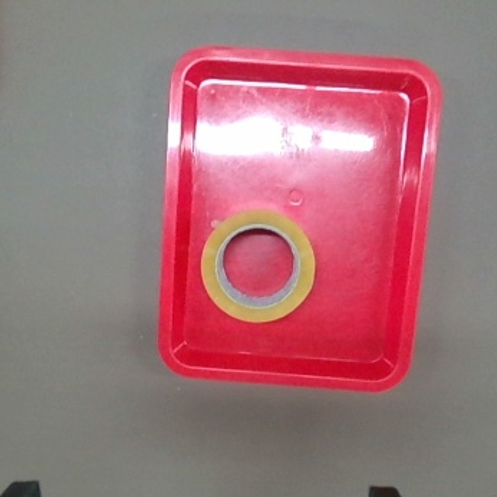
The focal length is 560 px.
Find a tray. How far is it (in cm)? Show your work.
Position in the image: (186, 237)
Endpoints: (284, 383), (308, 54)
Apparent size = sqrt((308 - 284)^2 + (383 - 54)^2) = 330 px
Real size: about 32.9 cm
Distance = focal length * real size / apparent size = 560 * 32.9 / 330 = 55.8 cm
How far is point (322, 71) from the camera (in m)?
0.540
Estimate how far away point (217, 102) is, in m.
0.569
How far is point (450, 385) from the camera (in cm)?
60.8
